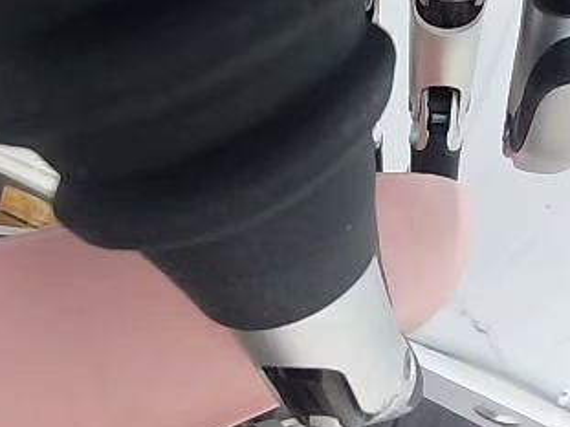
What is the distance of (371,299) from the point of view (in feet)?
0.258

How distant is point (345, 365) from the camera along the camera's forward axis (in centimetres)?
8.3

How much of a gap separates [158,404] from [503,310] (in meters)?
0.420

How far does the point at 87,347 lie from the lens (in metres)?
0.089

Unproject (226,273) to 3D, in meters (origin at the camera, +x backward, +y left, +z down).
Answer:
(-0.063, 0.007, 0.007)

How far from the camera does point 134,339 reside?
91 mm

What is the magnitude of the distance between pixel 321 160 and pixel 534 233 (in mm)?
461

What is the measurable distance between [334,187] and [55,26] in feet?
0.092

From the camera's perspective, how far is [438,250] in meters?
0.111

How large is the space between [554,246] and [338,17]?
1.507 feet

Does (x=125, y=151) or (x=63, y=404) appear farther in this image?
(x=63, y=404)

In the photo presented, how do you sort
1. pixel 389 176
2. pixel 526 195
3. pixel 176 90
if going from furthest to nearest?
pixel 526 195 → pixel 389 176 → pixel 176 90

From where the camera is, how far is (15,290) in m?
0.090

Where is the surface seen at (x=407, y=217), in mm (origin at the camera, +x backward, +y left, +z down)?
(-111, -25, 1)

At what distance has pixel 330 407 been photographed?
0.089 metres

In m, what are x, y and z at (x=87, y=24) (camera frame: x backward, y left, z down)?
(-0.046, 0.015, -0.014)

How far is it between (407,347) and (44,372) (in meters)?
0.062

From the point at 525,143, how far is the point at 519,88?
1.3cm

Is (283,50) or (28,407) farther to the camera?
(28,407)

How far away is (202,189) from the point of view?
0.167ft

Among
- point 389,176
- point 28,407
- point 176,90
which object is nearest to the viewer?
point 176,90

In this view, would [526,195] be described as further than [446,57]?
Yes

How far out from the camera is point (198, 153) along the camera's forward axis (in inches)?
2.02
